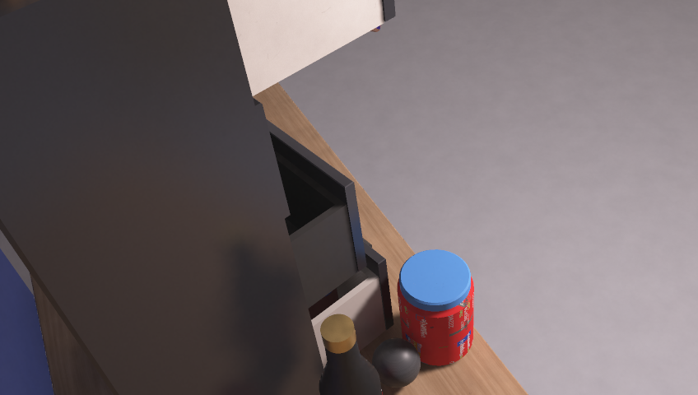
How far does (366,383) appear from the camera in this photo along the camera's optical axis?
2.115ft

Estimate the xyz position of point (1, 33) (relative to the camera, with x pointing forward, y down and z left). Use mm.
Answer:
(384, -92, 194)

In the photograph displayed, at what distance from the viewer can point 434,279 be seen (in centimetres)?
76.8

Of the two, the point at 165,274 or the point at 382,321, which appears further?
the point at 382,321

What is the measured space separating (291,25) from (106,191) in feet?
0.611

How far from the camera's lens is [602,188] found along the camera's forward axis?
76.98 inches

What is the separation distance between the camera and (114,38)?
1.407ft

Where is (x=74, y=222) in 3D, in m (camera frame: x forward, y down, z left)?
(0.476, 0.017, 0.190)

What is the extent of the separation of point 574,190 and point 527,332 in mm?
512

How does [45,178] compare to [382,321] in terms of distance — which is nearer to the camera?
[45,178]

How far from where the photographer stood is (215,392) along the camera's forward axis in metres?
0.676

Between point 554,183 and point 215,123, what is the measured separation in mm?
1633

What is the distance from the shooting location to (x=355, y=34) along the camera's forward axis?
1.902 ft

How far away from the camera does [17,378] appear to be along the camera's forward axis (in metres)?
1.450

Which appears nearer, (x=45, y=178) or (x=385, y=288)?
(x=45, y=178)

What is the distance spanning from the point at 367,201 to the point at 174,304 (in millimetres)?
504

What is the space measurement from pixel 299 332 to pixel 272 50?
317 millimetres

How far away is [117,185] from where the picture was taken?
48.4 cm

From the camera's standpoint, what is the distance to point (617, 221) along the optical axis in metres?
1.859

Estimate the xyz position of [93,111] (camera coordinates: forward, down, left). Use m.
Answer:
(0.444, -0.055, 0.165)

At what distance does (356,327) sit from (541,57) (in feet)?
6.171

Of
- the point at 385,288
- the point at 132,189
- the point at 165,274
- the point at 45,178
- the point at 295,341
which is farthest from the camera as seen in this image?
the point at 385,288

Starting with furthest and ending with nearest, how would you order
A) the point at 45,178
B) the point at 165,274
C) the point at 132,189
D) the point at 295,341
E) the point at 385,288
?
the point at 385,288 → the point at 295,341 → the point at 165,274 → the point at 132,189 → the point at 45,178
